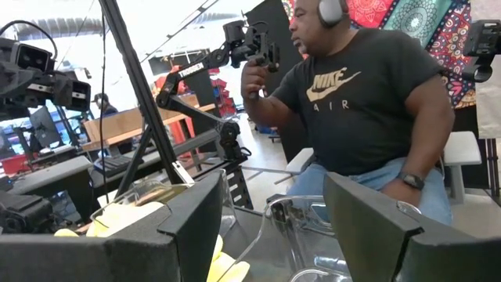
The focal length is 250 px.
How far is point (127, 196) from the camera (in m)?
0.565
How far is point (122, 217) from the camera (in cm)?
40.0
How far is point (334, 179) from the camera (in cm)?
9.8
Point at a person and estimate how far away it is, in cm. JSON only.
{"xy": [360, 102], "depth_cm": 70.3}
